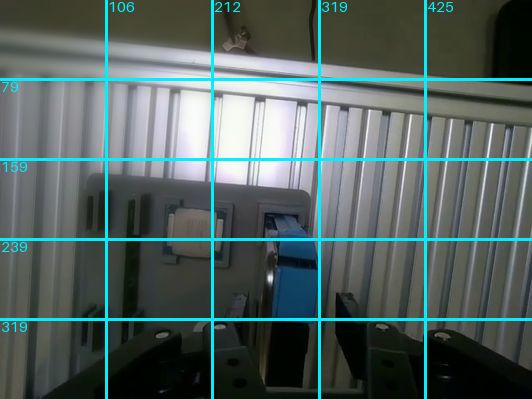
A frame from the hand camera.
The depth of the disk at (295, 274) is 155 mm.
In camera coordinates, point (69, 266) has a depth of 307 mm.
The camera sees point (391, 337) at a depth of 104 mm.
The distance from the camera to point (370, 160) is 306 mm.
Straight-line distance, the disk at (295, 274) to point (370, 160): 188 mm.
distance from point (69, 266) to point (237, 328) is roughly 265 mm
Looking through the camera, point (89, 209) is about 277 mm away.
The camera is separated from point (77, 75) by 293 mm.
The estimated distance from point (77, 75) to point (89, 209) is 122 mm.
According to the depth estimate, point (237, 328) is 111 mm from the camera.
